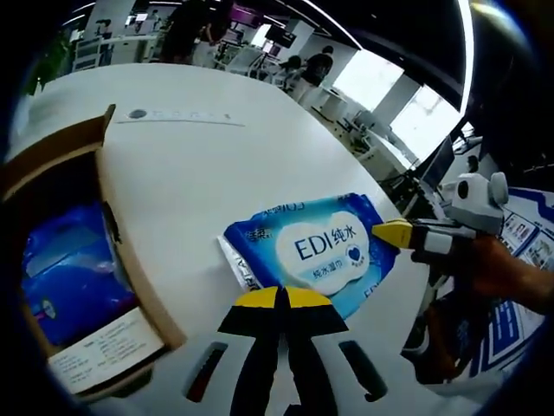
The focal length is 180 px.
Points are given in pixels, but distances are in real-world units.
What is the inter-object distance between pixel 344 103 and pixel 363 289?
4.652 m

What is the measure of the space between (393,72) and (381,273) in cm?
540.4

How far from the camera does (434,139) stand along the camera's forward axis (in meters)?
2.943

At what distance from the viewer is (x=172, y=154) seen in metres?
0.234

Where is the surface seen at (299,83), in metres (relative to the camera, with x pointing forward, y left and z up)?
(3.010, -0.302, 2.415)

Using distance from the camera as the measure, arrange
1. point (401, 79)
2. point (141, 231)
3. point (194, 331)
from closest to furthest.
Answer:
point (194, 331), point (141, 231), point (401, 79)

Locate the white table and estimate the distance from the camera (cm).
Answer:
(190, 173), 23.1 cm

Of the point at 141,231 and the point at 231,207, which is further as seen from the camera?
the point at 231,207

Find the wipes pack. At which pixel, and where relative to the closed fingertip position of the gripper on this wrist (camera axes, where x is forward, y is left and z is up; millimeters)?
[316, 250], offset (30, -31, 13)

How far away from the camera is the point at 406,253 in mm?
397

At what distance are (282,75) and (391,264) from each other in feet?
11.328

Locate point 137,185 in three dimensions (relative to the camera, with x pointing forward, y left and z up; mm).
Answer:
(174, 184, 26)

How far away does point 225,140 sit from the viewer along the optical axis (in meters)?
0.318

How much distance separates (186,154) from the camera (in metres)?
0.249

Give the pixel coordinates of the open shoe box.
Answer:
(104, 251)

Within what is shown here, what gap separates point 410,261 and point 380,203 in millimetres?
196

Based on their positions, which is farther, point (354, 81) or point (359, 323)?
point (354, 81)

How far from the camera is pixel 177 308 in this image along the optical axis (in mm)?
126

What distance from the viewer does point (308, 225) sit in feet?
0.524

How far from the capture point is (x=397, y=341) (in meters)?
0.203
